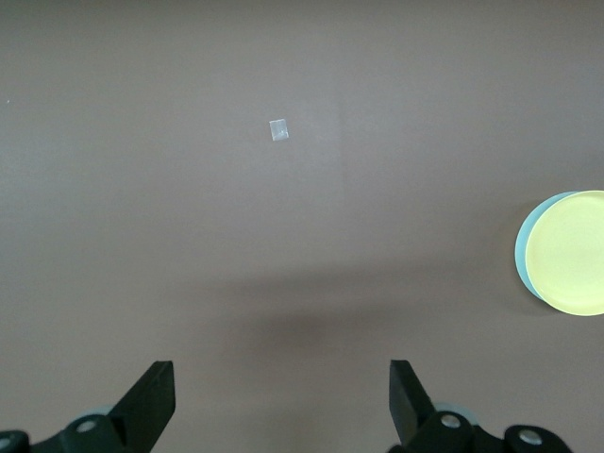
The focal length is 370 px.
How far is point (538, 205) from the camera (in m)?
0.554
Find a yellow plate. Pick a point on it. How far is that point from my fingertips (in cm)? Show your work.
Where the fingertips would meet: at (282, 368), depth ≈ 16.4 cm
Yellow plate: at (570, 253), depth ≈ 54.9 cm
Ahead = object depth - fingertip depth = 54.9 - 16.4 = 38.5 cm
Right of the fingertips ≈ 41.3 cm
Down from the fingertips ≈ -2.8 cm
Total distance = sqrt(ahead^2 + right^2 + down^2) = sqrt(38.5^2 + 41.3^2 + (-2.8)^2) = 56.5 cm
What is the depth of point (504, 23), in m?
0.520
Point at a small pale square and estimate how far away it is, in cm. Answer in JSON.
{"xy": [277, 130], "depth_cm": 54.9}
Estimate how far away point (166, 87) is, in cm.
54.5
